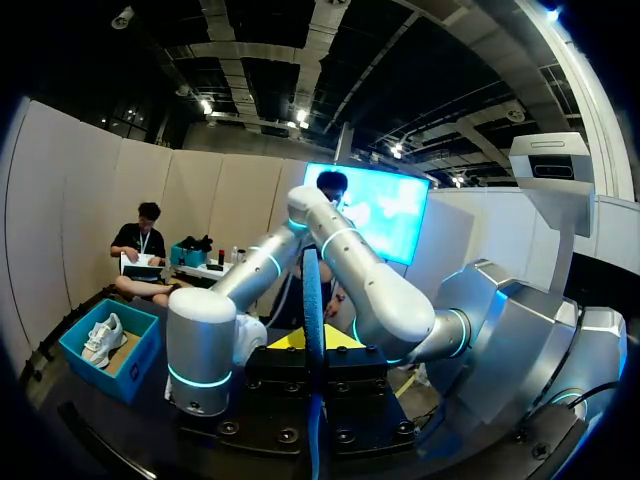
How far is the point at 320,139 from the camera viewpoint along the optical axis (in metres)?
6.378

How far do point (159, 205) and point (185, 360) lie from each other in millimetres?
2782

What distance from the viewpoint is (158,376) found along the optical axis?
0.474m

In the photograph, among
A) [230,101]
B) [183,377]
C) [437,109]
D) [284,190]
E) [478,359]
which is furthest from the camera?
[230,101]

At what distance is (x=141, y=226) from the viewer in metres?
1.413

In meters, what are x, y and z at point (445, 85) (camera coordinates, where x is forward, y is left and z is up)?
(2.761, -2.582, 3.232)

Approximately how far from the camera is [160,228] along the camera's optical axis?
2169 millimetres

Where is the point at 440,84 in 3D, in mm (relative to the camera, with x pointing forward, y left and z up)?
(2798, -2480, 3252)

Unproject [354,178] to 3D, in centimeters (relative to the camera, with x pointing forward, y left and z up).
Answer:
(159.6, -28.7, 52.5)

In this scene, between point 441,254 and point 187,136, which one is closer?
point 441,254

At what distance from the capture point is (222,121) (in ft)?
19.373

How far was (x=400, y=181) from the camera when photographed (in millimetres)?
1420

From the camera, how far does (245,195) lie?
7.062 feet

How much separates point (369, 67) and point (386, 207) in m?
3.640

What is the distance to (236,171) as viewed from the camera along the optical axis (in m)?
2.142

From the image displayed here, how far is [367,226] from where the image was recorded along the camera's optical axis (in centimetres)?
159.0

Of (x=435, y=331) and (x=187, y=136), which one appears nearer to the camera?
(x=435, y=331)

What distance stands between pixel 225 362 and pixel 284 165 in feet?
6.931

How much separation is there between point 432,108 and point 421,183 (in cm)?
414.7

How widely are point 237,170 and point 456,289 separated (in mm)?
2308

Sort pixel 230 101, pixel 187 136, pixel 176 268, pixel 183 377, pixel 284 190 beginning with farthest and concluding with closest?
pixel 187 136
pixel 230 101
pixel 284 190
pixel 176 268
pixel 183 377

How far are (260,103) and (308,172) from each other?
4.918 meters

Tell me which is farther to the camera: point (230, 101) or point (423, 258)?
point (230, 101)
